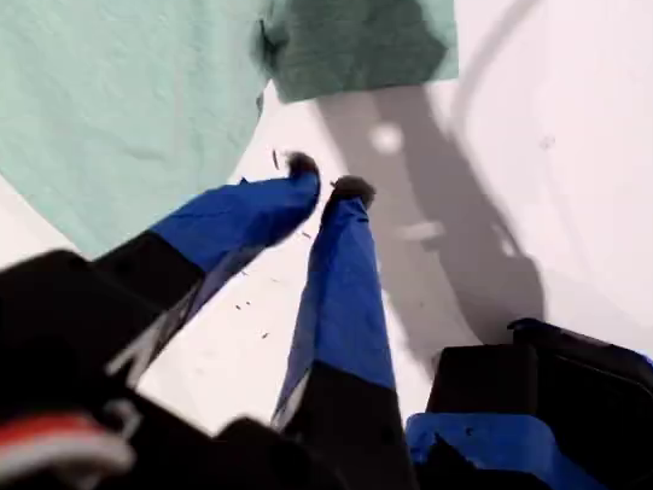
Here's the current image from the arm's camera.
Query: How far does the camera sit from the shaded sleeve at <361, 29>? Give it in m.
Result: The shaded sleeve at <361, 29> sits about 0.260 metres away.
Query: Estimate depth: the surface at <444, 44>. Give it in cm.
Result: The surface at <444, 44> sits about 25.6 centimetres away.
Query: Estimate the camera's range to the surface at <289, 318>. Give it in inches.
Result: About 14.0 inches.
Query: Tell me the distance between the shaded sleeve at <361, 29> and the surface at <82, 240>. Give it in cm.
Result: Around 23.0 centimetres, point to point.
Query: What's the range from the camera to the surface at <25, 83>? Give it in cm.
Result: The surface at <25, 83> sits about 33.9 centimetres away.
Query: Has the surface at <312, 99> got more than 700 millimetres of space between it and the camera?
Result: no
